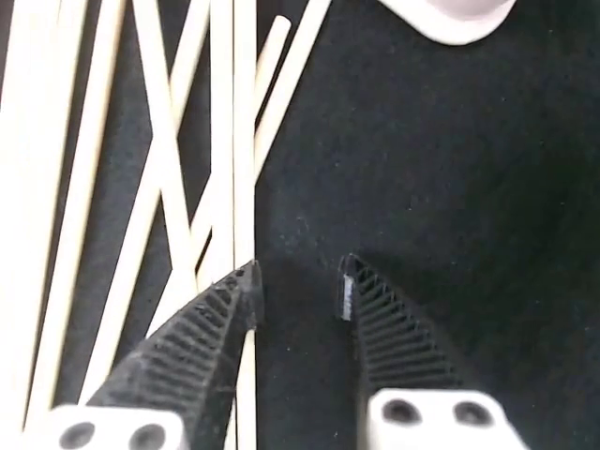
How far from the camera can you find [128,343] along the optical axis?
131 mm

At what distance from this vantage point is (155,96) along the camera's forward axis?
0.12 metres

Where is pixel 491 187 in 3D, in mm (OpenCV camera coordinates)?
(62, -10, 136)

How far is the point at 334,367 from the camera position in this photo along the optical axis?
0.449ft

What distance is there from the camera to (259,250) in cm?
13.2

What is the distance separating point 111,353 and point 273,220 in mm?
64

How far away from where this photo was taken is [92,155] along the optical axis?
0.401ft

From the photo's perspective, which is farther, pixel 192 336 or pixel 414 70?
pixel 414 70

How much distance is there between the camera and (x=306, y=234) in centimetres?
13.3

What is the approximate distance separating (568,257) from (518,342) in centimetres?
3.2

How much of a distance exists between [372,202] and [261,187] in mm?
35

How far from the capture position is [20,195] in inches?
4.76

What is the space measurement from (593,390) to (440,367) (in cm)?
9.6

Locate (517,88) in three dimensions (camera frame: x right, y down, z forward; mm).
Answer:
(70, -41, 133)

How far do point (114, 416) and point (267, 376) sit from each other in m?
0.07

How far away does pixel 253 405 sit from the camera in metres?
0.14

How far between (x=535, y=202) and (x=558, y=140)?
0.068 feet

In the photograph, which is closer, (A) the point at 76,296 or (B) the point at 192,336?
(B) the point at 192,336

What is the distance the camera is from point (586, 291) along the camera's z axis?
0.463 ft

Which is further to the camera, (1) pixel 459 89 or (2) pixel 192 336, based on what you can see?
(1) pixel 459 89

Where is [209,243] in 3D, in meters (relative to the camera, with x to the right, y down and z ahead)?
(-0.026, 0.007, 0.131)
